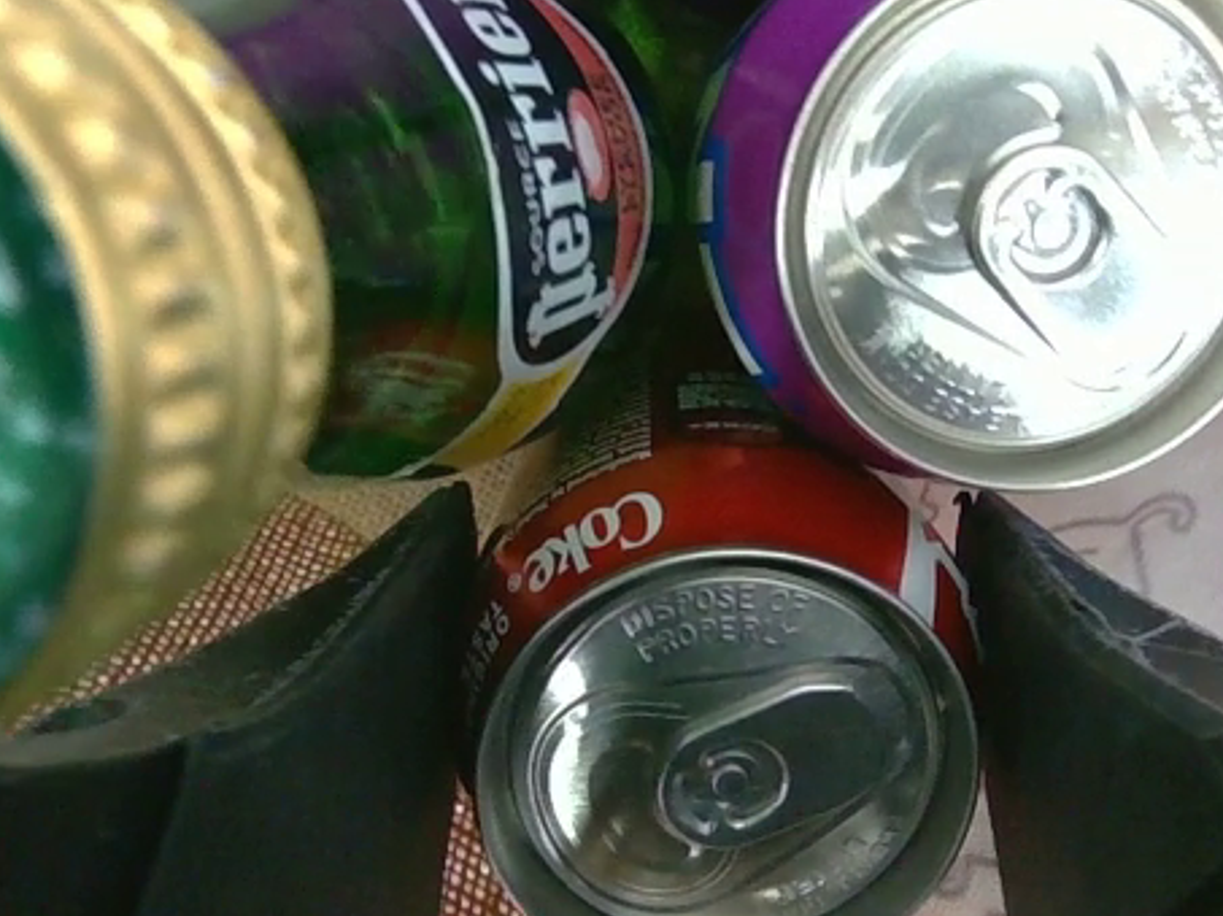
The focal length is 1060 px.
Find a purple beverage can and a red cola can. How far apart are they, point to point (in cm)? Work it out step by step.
Purple beverage can: at (1005, 155), depth ≈ 10.1 cm
Red cola can: at (724, 784), depth ≈ 11.0 cm
Offset across the image ≈ 6.9 cm
Depth offset = 11.0 − 10.1 = 0.9 cm
Total distance = √(offset across the image² + depth offset²) = √(6.9² + 0.9²) = 7.0 cm
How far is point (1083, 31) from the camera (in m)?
0.100
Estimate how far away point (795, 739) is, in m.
0.110
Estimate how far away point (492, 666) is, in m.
0.112
